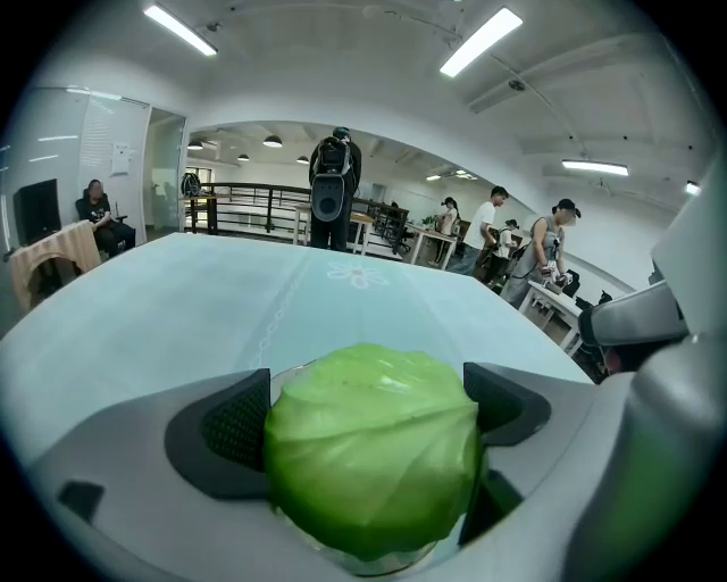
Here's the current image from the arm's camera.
Which has more distance from the camera: the table near <307, 307> or the surface at <267, 186>?
Answer:
The surface at <267, 186>
The surface at <299, 358> is how far from the table near <307, 307>?
Answer:
4.0 inches
Need depth of the surface at <316, 269> from the camera.
Answer:
15.2 inches
closer one? the surface at <474, 160> / the surface at <404, 174>
Answer:
The surface at <474, 160>
What is the depth value of the surface at <241, 324>?
Answer:
7.6 inches
In this picture, how far from the camera is the surface at <299, 358>?
Answer:
6.8 inches
Give me the direct distance from the surface at <267, 186> to the surface at <511, 348>.
Answer:
133.8 inches
